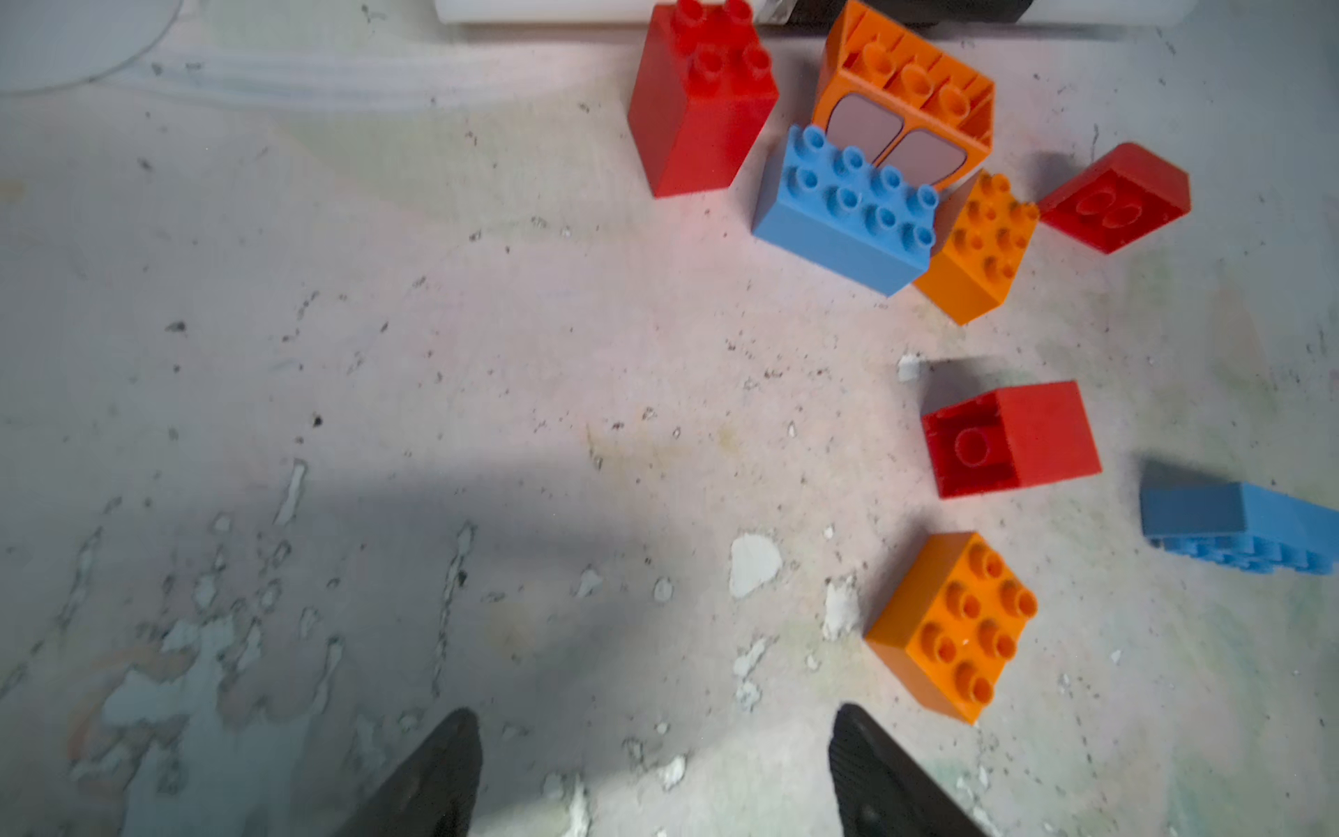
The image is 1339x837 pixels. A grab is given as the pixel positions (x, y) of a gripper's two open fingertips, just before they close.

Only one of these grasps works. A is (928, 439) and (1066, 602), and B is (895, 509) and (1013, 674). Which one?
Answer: B

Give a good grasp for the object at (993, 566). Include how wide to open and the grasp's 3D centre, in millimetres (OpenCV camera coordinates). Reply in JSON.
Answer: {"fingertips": [[847, 550], [1000, 734]], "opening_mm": 80, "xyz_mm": [92, 62, 159]}

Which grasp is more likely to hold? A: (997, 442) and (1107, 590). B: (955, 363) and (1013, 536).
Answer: B

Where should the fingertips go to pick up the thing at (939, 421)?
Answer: [[918, 354], [1043, 540]]

